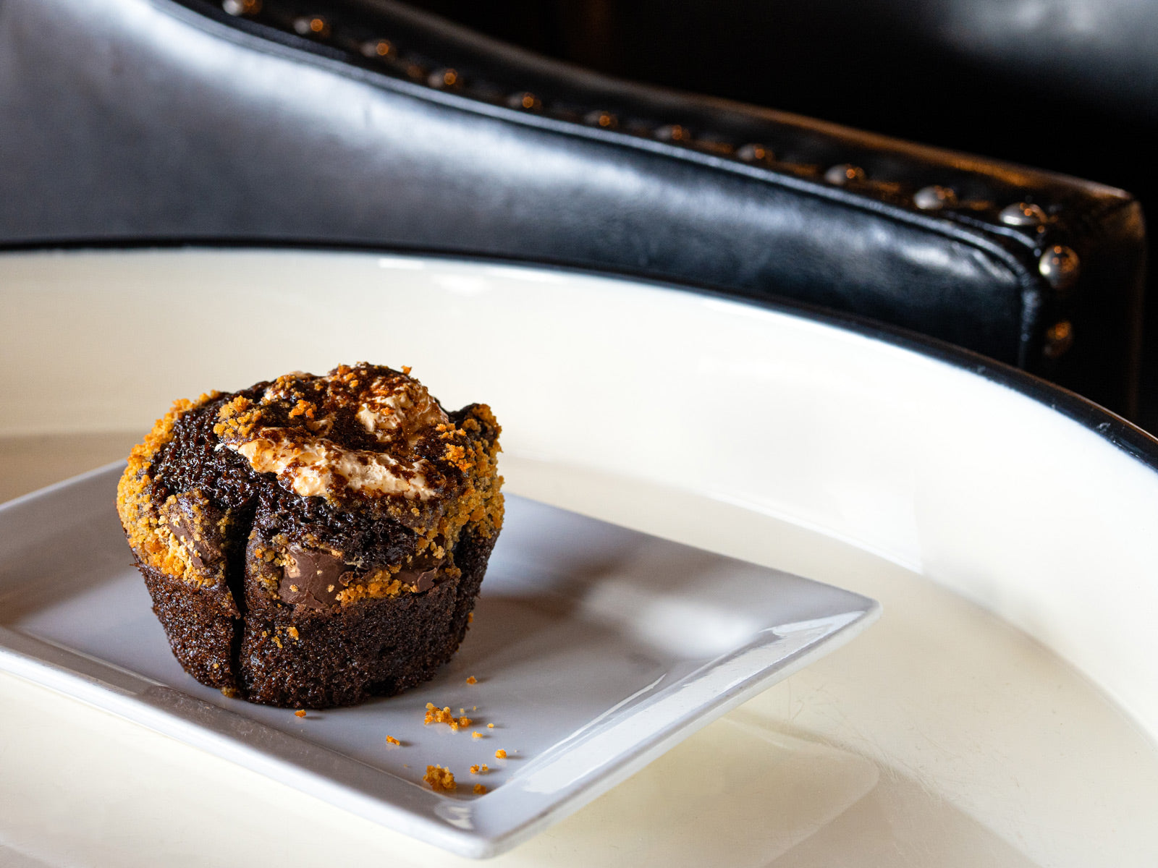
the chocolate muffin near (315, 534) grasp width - 8 centimetres
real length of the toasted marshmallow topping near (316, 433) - 5 centimetres
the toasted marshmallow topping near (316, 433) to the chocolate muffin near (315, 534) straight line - 3 centimetres
